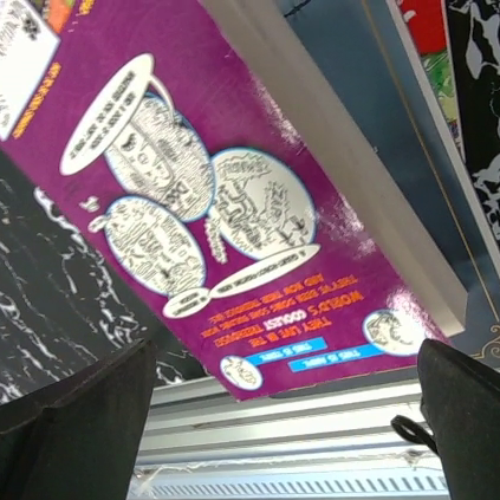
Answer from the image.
Input: right shift needed to reach the purple cover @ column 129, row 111?
Output: nope
Input: find the forward offset of the purple cover from the fingertips along the approach axis
Output: About 2.8 inches.
